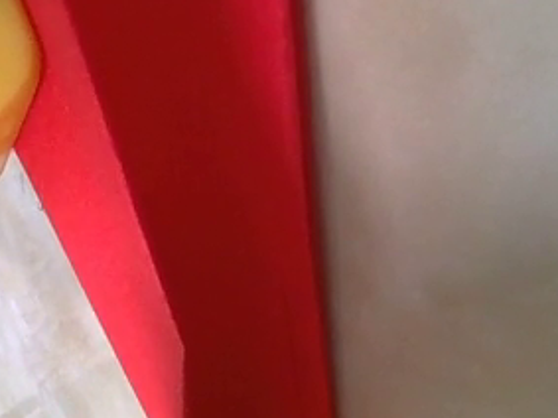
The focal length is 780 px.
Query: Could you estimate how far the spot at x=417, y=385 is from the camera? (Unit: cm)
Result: Approximately 7.0 centimetres
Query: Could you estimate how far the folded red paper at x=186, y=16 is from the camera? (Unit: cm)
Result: Approximately 7.2 centimetres
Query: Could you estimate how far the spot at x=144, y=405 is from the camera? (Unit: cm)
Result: Approximately 11.2 centimetres
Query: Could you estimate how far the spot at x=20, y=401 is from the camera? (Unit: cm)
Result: Approximately 17.3 centimetres
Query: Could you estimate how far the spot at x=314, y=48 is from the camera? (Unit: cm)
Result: Approximately 7.1 centimetres
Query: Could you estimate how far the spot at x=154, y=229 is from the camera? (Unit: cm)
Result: Approximately 8.2 centimetres
